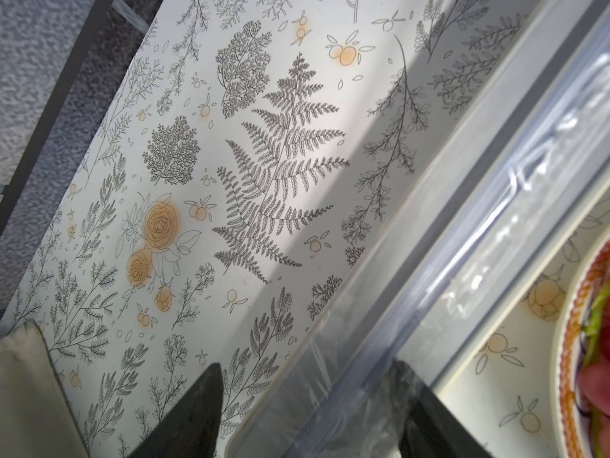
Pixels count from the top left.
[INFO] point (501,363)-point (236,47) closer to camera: point (501,363)
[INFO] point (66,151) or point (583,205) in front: point (583,205)
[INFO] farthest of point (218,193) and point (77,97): point (77,97)
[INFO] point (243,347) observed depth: 18.4 cm
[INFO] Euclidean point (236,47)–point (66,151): 22.0 cm
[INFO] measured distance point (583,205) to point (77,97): 38.4 cm
